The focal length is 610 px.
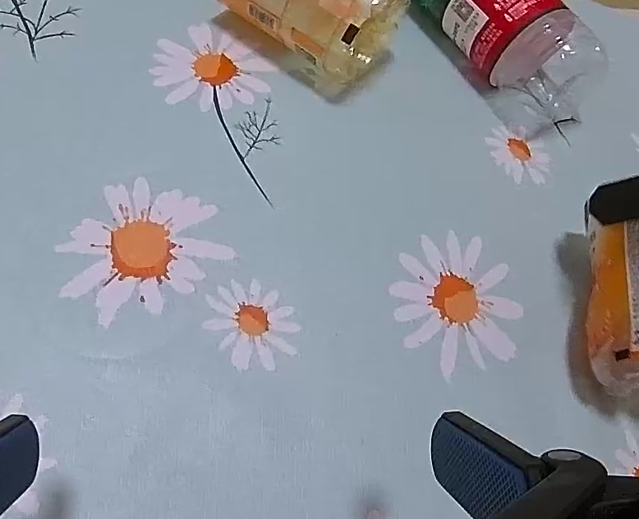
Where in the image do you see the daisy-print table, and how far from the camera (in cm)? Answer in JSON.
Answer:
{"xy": [164, 368], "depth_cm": 21.0}

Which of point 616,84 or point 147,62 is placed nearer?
point 147,62

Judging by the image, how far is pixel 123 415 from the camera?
198 mm

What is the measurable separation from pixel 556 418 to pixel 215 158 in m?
0.18

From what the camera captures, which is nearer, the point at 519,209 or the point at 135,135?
the point at 135,135

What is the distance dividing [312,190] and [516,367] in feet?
0.38

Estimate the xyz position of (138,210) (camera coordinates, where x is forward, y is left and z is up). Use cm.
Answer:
(23.5, 7.1, 2.0)

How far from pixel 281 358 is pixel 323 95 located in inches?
5.17

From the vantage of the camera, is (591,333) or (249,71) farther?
(249,71)

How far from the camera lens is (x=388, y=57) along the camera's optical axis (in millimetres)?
312

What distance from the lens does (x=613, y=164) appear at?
0.33 metres

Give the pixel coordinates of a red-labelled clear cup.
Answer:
[498, 10]

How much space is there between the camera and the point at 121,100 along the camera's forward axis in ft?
0.84

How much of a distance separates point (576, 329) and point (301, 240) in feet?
0.44

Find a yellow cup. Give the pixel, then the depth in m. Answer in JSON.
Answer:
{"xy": [309, 3], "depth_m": 0.253}

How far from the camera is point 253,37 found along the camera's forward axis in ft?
0.96

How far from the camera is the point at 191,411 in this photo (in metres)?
0.21

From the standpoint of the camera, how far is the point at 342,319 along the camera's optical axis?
0.24m

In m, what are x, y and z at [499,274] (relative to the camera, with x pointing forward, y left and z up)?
(0.267, -0.081, -0.006)

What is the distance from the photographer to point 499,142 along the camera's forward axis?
304mm
